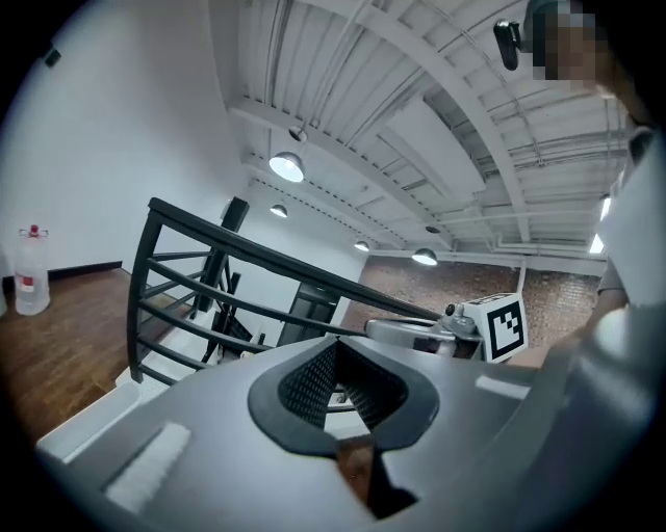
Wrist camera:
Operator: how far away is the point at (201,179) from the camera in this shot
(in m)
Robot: About 2.12 metres
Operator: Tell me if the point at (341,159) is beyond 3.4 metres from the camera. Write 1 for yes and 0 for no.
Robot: 0
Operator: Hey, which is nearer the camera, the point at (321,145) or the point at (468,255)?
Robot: The point at (321,145)
